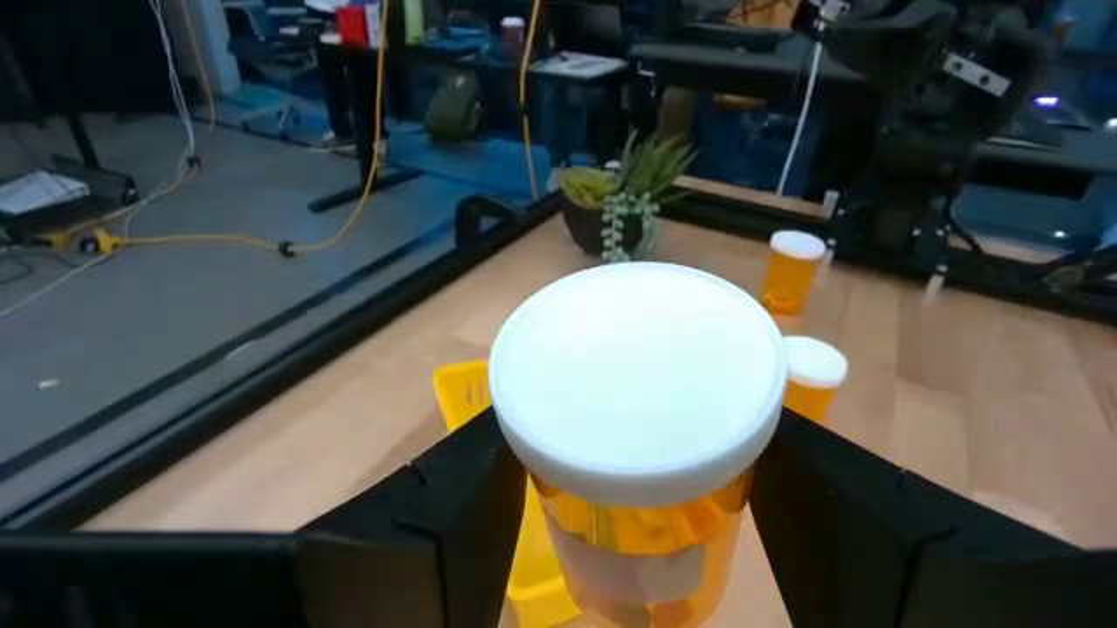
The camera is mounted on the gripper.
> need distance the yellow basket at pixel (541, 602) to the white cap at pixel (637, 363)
I get 186 mm.
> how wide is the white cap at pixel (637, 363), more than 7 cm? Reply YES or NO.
NO
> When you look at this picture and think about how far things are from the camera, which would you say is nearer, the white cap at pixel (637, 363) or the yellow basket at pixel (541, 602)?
The white cap is closer.
